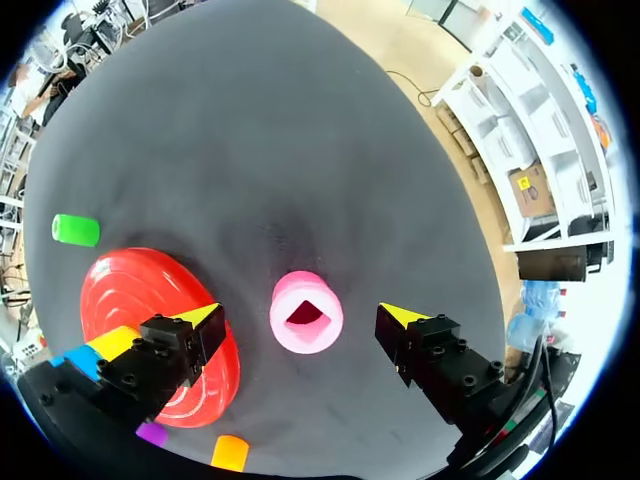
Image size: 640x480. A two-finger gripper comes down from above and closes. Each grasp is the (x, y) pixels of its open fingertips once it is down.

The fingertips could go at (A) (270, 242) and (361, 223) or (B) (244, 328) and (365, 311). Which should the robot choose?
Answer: B

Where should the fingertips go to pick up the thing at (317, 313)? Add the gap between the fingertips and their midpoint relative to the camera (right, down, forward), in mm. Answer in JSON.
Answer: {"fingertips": [[257, 313], [349, 295]], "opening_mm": 56, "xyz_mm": [-3, 43, 120]}

